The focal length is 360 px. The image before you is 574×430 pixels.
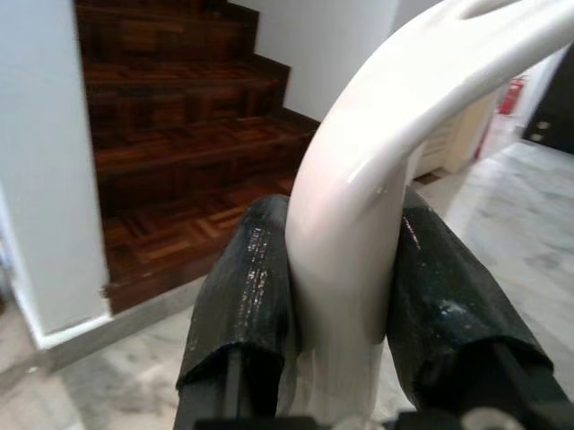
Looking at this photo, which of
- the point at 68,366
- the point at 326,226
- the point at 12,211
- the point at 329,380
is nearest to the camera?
the point at 326,226

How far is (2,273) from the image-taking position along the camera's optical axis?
955mm

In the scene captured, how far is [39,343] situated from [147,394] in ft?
0.87

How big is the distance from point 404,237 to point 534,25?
0.05 meters

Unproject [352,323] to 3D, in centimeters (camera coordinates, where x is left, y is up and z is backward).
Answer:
(-1.2, -2.2, -7.0)

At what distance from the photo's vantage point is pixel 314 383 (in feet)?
0.24

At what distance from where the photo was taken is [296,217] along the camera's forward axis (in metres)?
0.06

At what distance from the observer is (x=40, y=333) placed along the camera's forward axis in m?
0.82

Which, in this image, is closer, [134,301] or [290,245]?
[290,245]

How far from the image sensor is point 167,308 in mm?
1000

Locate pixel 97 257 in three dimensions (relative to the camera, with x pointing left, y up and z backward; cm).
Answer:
(41.4, -10.5, -78.8)

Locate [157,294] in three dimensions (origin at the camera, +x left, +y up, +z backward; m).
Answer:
(0.340, -0.222, -0.945)

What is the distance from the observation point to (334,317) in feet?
0.22

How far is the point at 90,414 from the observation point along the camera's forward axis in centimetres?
79.6

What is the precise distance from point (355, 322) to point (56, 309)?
35.87 inches

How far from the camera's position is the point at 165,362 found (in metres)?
0.91

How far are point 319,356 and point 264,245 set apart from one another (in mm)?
27

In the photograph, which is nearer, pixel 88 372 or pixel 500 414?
pixel 500 414

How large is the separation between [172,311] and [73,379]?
0.27 metres

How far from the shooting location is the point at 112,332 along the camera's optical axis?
0.90 m

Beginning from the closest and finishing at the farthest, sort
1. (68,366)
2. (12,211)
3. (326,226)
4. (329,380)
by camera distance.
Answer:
(326,226) → (329,380) → (12,211) → (68,366)
